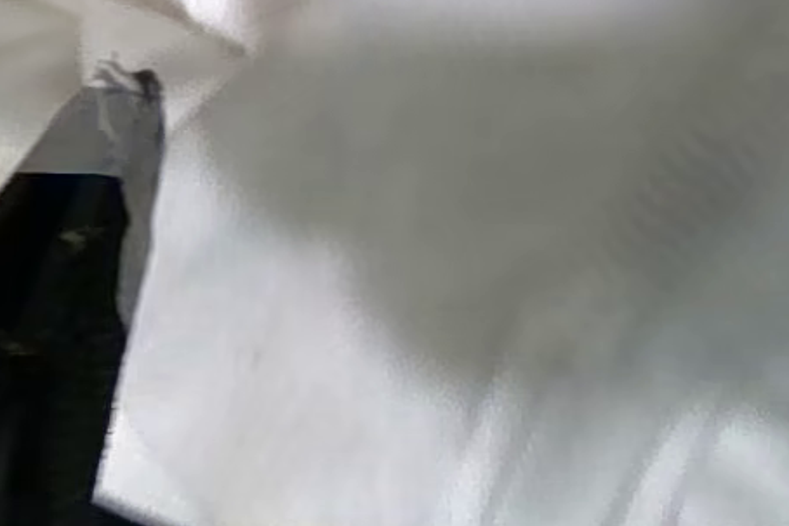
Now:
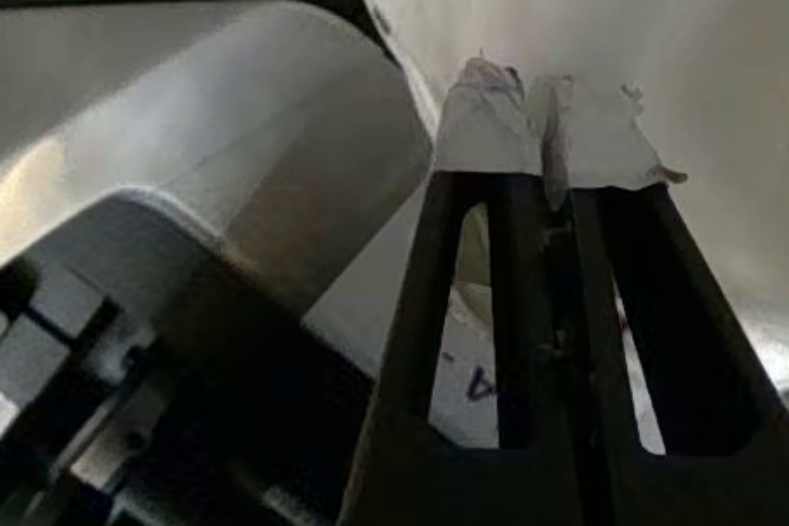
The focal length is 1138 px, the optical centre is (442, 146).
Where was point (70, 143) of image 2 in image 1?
out of view
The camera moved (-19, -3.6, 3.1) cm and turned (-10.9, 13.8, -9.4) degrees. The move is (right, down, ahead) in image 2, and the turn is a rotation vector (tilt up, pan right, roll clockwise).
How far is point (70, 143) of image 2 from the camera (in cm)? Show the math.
In image 1: out of view, so can't triangulate
Estimated depth ~ 36.8 cm
